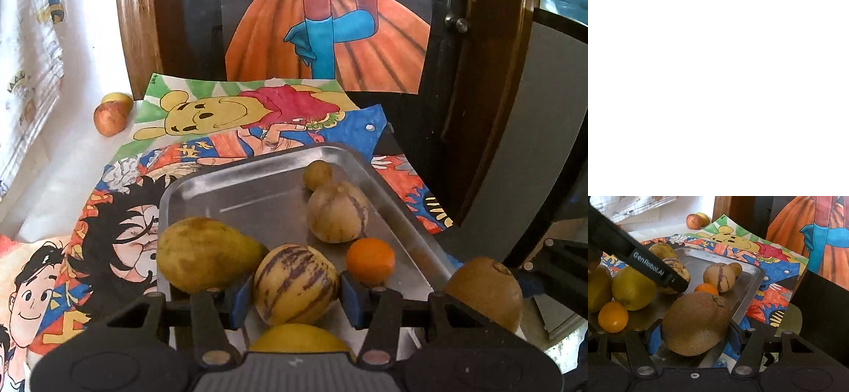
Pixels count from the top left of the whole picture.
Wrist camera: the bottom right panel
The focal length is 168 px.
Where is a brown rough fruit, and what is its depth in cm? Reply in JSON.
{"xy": [695, 325], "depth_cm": 10.9}
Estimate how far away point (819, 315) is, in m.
0.65
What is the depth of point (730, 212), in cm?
63.1
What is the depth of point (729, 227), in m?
0.61
